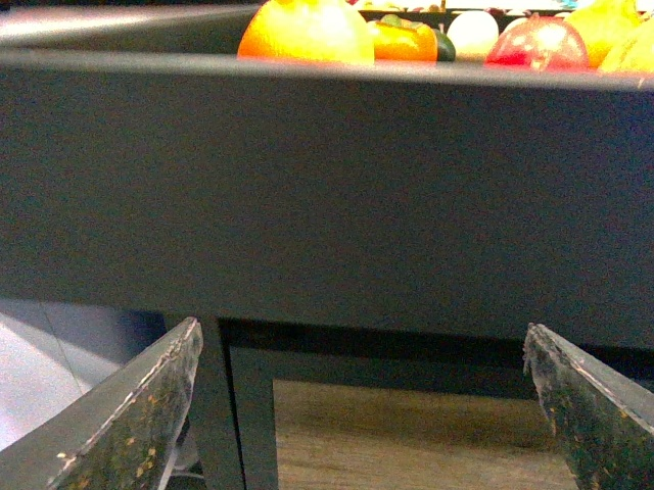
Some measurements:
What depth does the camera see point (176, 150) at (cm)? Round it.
14 centimetres
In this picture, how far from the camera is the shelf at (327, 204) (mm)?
151 millimetres
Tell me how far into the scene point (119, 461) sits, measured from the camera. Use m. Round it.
0.07 metres
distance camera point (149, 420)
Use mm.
77 millimetres
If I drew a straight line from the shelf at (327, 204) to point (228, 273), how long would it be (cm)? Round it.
5 centimetres
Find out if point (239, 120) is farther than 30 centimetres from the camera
no
